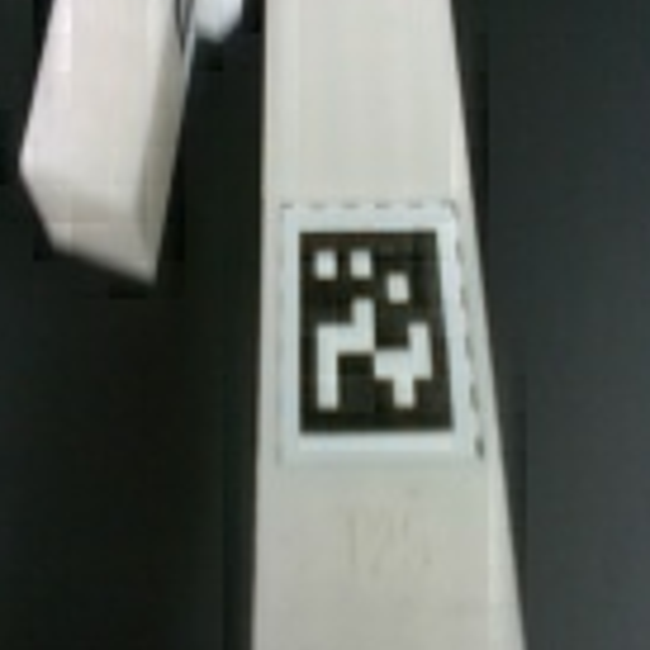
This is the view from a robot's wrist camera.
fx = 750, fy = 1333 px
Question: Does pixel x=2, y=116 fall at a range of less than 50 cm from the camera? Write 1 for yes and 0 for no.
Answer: 1

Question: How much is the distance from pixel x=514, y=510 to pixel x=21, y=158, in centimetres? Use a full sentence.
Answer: The distance from pixel x=514, y=510 to pixel x=21, y=158 is 16.0 cm.

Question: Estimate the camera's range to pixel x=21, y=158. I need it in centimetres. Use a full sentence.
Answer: In camera coordinates, pixel x=21, y=158 has a depth of 23.1 cm.

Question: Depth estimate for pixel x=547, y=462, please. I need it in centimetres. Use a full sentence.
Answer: Measured from the camera, pixel x=547, y=462 is 22.5 cm away.

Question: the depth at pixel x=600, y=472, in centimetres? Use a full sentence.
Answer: In this image, the depth of pixel x=600, y=472 is roughly 22.5 cm.

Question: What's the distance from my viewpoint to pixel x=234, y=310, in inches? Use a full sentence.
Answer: The range from the camera to pixel x=234, y=310 is 8.9 in.

